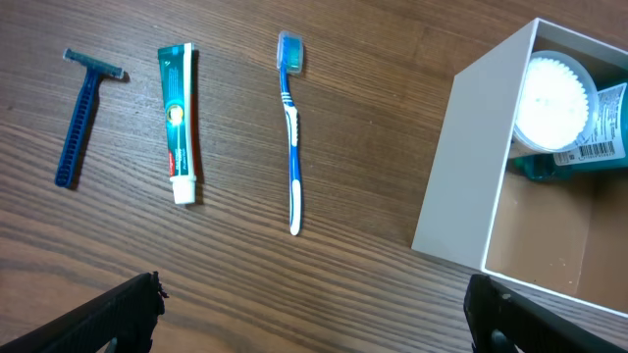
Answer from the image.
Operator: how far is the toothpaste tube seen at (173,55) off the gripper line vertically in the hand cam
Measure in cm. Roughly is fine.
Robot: Up by 5 cm
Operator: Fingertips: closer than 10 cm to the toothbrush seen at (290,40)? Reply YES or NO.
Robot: NO
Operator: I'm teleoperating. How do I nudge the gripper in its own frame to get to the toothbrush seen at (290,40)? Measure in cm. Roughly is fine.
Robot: Left by 2 cm / up by 6 cm / forward by 25 cm
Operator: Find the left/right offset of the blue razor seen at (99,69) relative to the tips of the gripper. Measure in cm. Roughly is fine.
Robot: Left by 19 cm
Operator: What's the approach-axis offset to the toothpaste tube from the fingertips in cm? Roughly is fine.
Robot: 23 cm
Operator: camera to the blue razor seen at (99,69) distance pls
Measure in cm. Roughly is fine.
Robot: 28 cm
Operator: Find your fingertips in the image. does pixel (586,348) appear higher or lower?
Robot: Lower
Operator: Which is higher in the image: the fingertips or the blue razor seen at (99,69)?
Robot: The blue razor seen at (99,69)
